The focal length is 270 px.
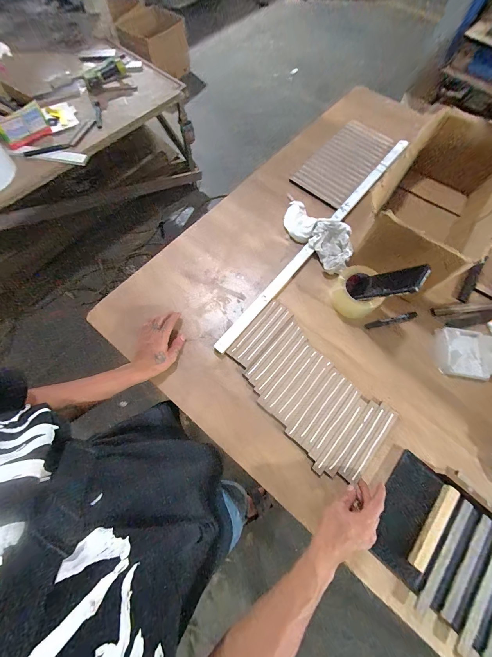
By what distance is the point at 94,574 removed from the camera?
19.1 centimetres

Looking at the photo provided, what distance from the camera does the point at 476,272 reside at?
687 millimetres

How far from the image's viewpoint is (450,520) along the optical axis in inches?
18.86

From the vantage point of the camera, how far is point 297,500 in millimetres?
496

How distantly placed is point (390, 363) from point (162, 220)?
1.753 meters

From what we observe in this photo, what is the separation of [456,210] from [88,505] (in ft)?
3.360

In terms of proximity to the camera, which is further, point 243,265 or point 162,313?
point 243,265

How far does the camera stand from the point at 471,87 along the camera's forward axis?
6.120 ft

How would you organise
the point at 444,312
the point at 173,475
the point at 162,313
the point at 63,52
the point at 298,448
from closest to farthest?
1. the point at 173,475
2. the point at 298,448
3. the point at 162,313
4. the point at 444,312
5. the point at 63,52

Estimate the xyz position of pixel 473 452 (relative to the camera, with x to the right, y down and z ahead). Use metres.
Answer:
(0.460, 0.252, 0.539)

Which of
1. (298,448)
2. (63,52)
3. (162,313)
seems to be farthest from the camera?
(63,52)

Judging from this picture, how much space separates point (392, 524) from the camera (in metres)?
0.488

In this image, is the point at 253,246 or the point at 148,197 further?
the point at 148,197

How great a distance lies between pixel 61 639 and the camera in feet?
0.501

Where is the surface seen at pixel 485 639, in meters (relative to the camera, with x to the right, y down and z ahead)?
(0.383, 0.497, 0.425)

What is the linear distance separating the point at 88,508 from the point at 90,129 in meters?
1.543

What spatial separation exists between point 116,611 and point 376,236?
2.216 ft

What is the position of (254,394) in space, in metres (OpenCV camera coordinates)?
(0.019, 0.139, 0.563)

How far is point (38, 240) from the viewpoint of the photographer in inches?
55.66

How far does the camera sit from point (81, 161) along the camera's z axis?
1.132 meters

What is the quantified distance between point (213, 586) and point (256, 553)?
21.1 centimetres

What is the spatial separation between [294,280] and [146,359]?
0.395m

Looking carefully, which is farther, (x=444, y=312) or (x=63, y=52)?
(x=63, y=52)
